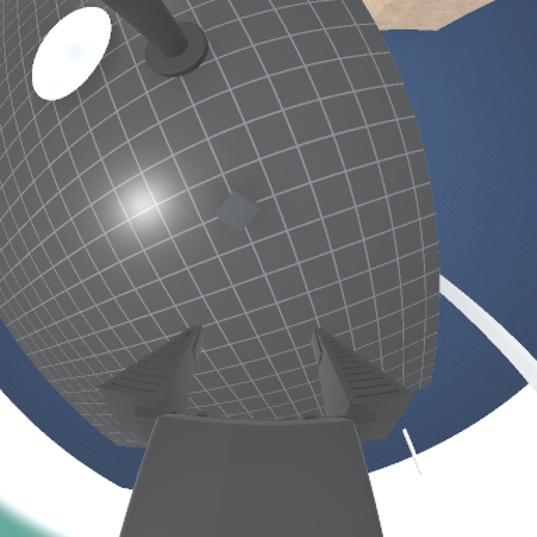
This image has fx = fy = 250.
Which side would I find the spot at pixel (309, 202) on relative to my fingers, left or right? Right
How close are the fingertips to the spot at pixel (106, 213), distance-wise, in millimeters? Say it as you would aloud. Three hundred forty-five millimetres
Estimate the straight-line distance from the gripper tips to the spot at pixel (153, 20). (in millimeters) Say it as you would aloud. Two hundred ninety-four millimetres
